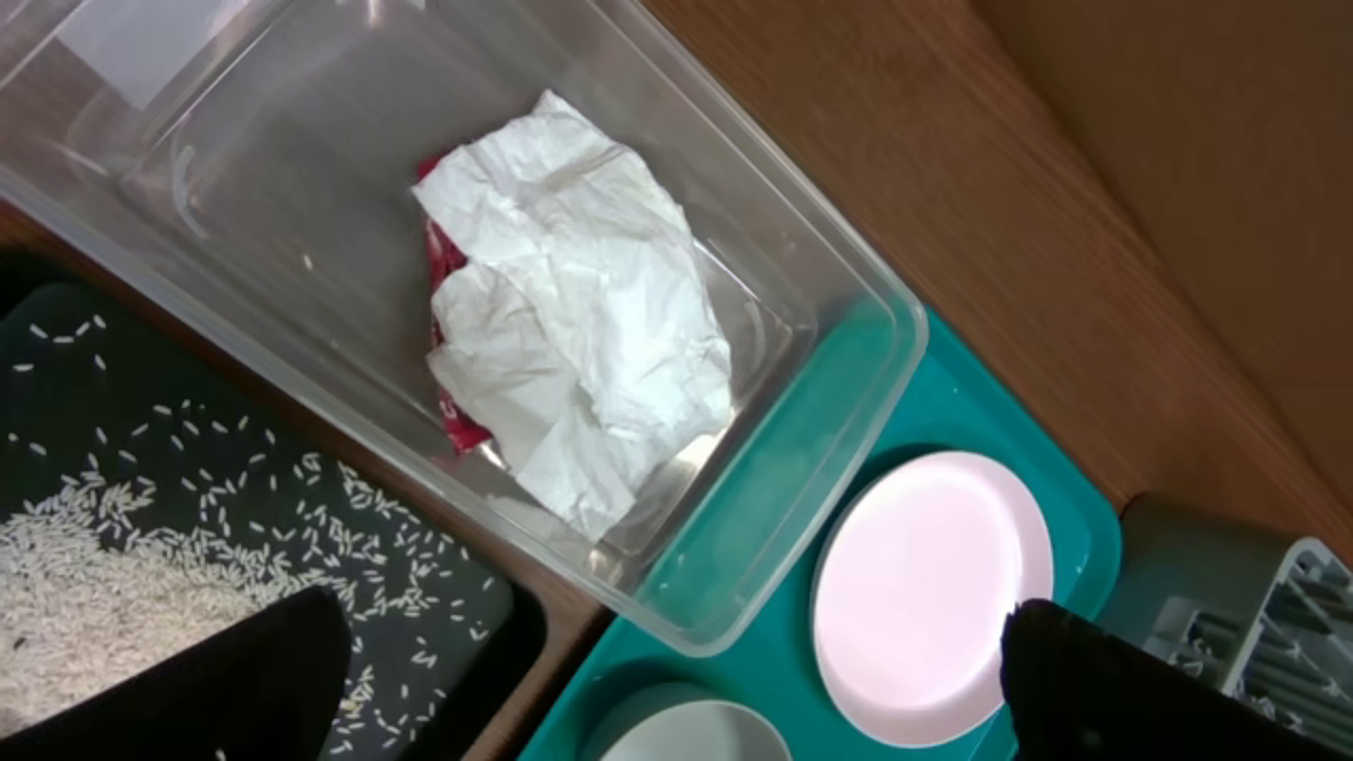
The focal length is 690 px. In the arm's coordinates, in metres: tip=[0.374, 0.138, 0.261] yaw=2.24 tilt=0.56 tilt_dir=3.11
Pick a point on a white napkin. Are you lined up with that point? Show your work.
White napkin: at (580, 360)
Spot straight below the gripper: (489, 440)
Offset right in the image ≈ 0.038 m
Offset up in the image ≈ 0.035 m
Image right, in the arm's axes = (cos(yaw), sin(yaw)) = (cos(2.24), sin(2.24)) = (-0.620, 0.784)
Image up, in the arm's axes = (-sin(yaw), cos(yaw)) = (-0.784, -0.620)
Move = offset right * image right + offset up * image up = 0.038 * (-0.620, 0.784) + 0.035 * (-0.784, -0.620) = (-0.051, 0.008) m
New position = tip + move = (0.374, 0.138) + (-0.051, 0.008) = (0.323, 0.146) m
Distance to move = sqrt((-0.051)^2 + 0.008^2) = 0.052 m
Lined up (within 0.02 m)? 0.052 >= 0.02, so no
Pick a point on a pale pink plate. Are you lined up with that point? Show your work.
Pale pink plate: at (937, 557)
Spot straight below the gripper: (489, 440)
Offset right in the image ≈ 0.286 m
Offset up in the image ≈ -0.092 m
Image right, in the arm's axes = (cos(yaw), sin(yaw)) = (cos(2.24), sin(2.24)) = (-0.620, 0.784)
Image up, in the arm's axes = (-sin(yaw), cos(yaw)) = (-0.784, -0.620)
Move = offset right * image right + offset up * image up = 0.286 * (-0.620, 0.784) + (-0.092) * (-0.784, -0.620) = (-0.105, 0.281) m
New position = tip + move = (0.374, 0.138) + (-0.105, 0.281) = (0.269, 0.419) m
Distance to move = sqrt((-0.105)^2 + 0.281^2) = 0.300 m
Lined up (within 0.02 m)? 0.300 >= 0.02, so no
